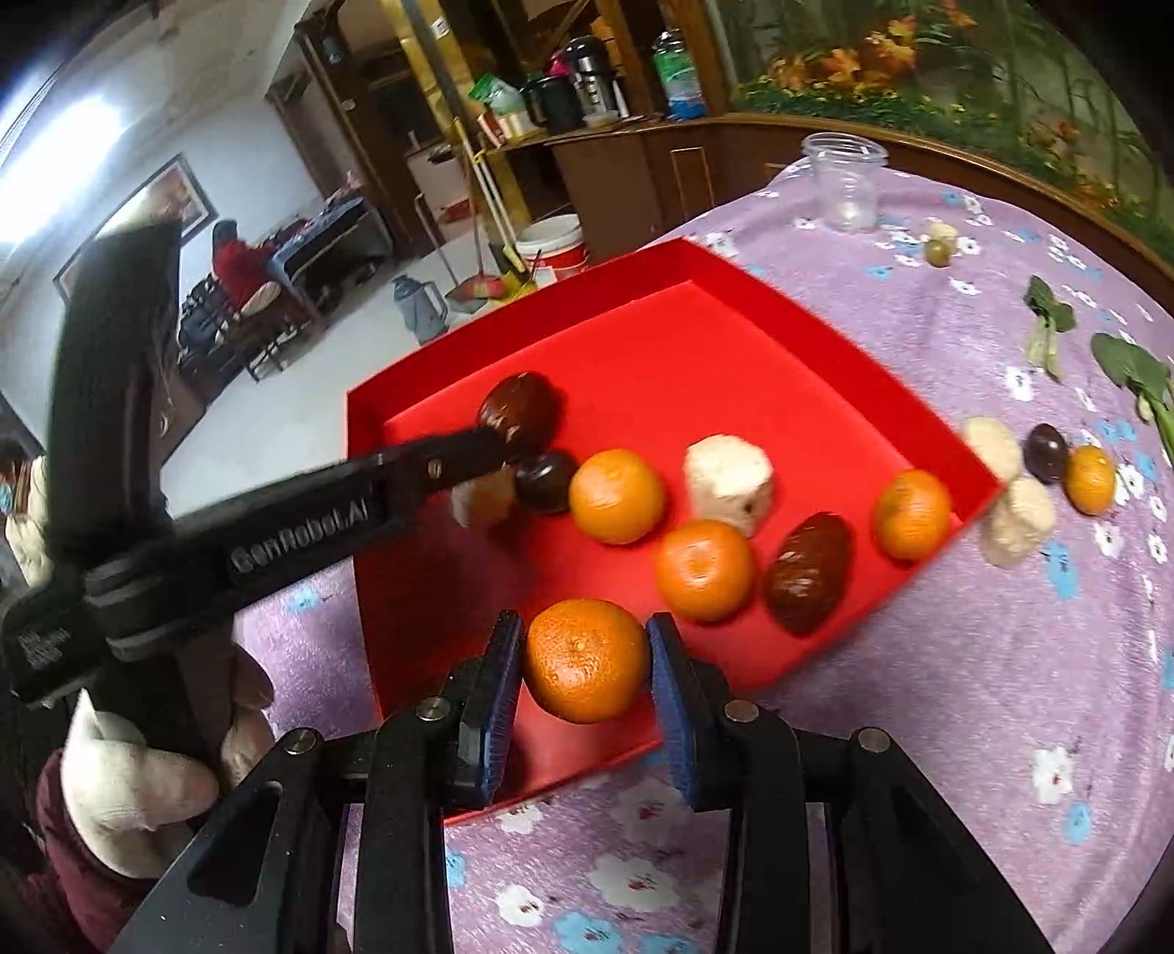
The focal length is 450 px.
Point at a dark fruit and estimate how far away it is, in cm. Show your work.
Pixel: (540, 478)
Endpoints: (537, 511), (550, 450)
Span in pixels = sqrt((550 - 537)^2 + (511 - 450)^2) = 62 px
Physical span ≈ 2.5 cm
Distance from the camera = focal length * physical span / span in pixels = 450 * 2.5 / 62 = 18.1 cm
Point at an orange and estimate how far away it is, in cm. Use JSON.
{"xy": [588, 657], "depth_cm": 10.4}
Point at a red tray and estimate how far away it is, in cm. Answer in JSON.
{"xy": [666, 349], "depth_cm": 23.5}
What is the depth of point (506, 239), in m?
1.834
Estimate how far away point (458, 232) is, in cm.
310.6
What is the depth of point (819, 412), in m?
0.187
